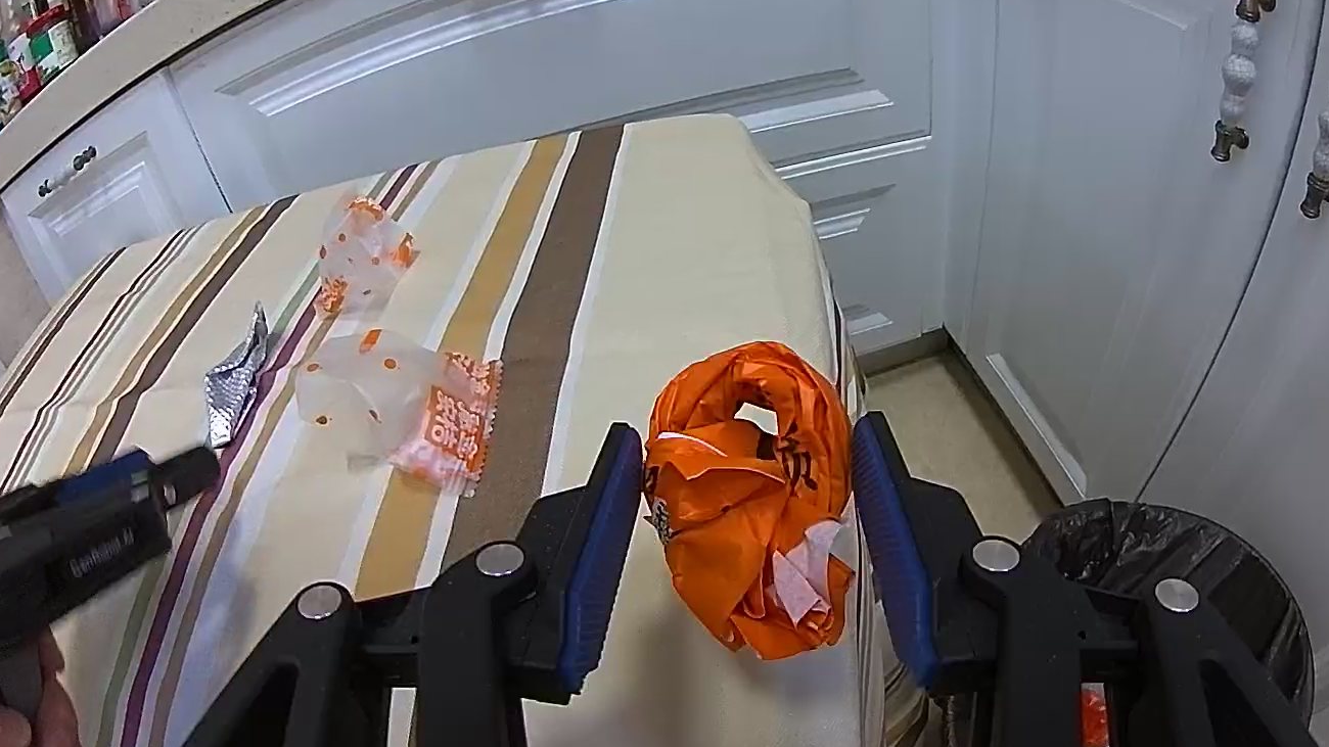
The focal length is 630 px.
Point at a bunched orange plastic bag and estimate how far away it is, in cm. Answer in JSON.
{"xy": [751, 497], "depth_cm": 10.2}
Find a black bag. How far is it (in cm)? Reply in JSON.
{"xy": [1200, 549], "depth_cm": 32.6}
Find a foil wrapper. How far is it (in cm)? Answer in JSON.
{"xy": [236, 374], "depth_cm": 22.2}
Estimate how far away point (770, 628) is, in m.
0.10
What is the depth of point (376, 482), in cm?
18.5
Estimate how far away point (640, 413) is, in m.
0.20
